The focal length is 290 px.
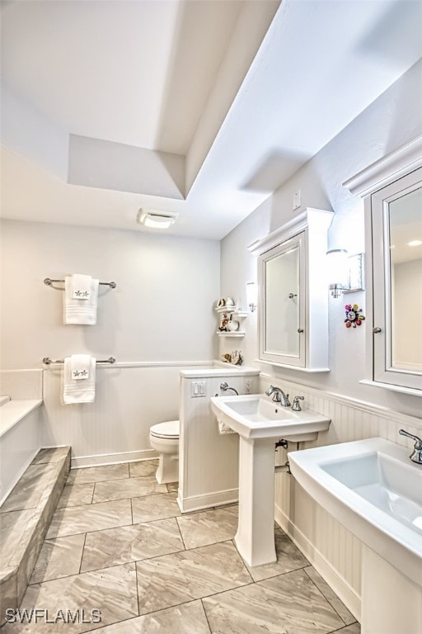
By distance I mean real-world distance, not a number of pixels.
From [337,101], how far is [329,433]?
65.4 inches

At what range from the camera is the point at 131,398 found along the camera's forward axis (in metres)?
3.00

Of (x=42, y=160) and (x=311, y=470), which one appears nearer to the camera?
(x=311, y=470)

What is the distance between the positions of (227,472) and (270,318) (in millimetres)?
1260

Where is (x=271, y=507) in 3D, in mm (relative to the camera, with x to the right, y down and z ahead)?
(345, 1081, 1669)

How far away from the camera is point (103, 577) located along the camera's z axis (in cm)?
153

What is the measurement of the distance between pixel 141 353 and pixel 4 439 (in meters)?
1.35

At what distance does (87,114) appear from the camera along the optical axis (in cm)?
184

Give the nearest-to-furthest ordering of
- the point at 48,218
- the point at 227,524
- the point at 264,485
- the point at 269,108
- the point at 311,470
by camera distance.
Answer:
1. the point at 311,470
2. the point at 269,108
3. the point at 264,485
4. the point at 227,524
5. the point at 48,218

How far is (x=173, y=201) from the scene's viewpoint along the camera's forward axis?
2332 millimetres

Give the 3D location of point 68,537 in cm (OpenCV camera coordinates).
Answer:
(-89, 138, 184)

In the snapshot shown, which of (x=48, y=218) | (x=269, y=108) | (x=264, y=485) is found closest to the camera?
(x=269, y=108)

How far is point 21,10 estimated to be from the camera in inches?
49.8

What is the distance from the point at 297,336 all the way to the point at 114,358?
1.95m

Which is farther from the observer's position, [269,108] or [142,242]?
[142,242]

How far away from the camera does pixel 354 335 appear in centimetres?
147

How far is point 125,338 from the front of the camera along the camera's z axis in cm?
303

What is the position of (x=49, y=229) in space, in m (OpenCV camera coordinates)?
(-1.57, -0.85, 2.84)

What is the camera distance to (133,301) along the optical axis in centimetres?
306

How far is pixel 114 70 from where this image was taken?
5.04 ft

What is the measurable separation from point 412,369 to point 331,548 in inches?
43.1

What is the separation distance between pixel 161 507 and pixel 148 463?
0.80 metres

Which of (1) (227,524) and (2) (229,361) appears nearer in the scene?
(1) (227,524)
